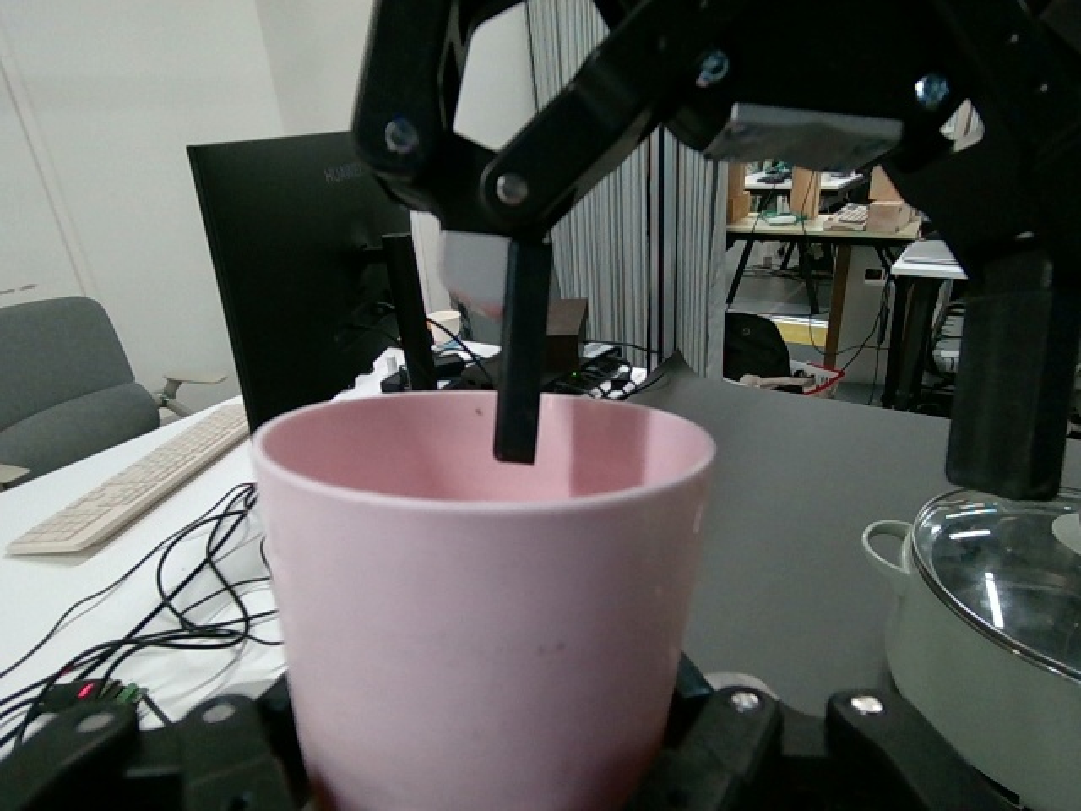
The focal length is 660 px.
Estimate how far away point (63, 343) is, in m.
1.633
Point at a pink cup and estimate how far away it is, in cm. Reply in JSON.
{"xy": [485, 609], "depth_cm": 10.1}
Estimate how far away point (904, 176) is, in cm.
18.3
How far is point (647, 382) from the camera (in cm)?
116.5
